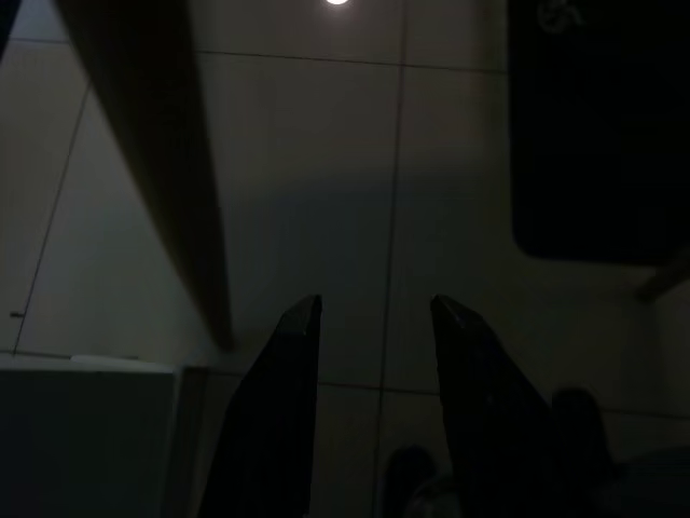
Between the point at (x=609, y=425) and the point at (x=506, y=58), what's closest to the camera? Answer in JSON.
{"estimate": "point at (x=609, y=425)"}
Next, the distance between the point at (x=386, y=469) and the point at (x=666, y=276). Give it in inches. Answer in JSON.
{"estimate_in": 19.7}
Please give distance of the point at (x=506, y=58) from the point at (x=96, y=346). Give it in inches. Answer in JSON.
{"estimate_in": 35.1}
